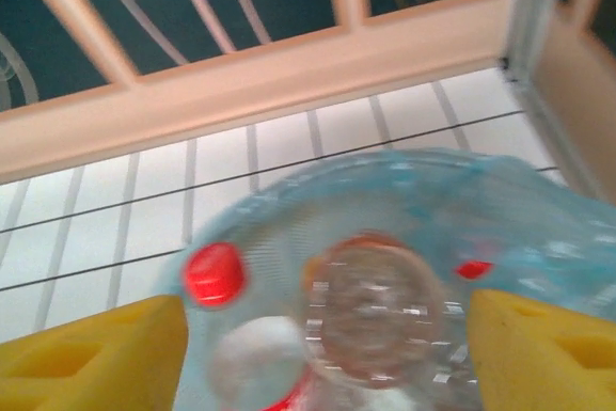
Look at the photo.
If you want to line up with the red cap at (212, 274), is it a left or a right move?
left

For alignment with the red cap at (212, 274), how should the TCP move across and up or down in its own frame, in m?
0.054 left and 0.073 down

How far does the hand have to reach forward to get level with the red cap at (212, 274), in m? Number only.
0.094

